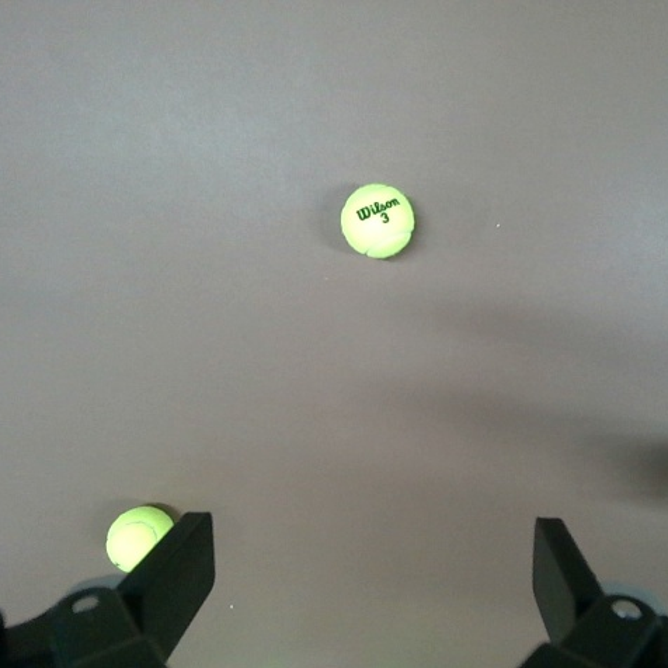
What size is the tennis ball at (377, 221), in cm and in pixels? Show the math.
Physical size ≈ 6.6 cm
Edge pixels: (351, 195), (403, 247)
Apparent size = √((403 - 351)² + (247 - 195)²) = 74 px
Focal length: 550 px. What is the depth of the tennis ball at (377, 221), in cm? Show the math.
Depth = focal length × physical size / apparent size = 550 × 6.6 / 74 = 49.1 cm
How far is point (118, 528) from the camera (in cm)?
56.0
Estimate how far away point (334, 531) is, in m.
0.618
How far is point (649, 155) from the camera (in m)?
0.546
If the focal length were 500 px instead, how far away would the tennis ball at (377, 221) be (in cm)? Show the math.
Depth = focal length × physical size / apparent size = 500 × 6.6 / 74 = 44.6 cm
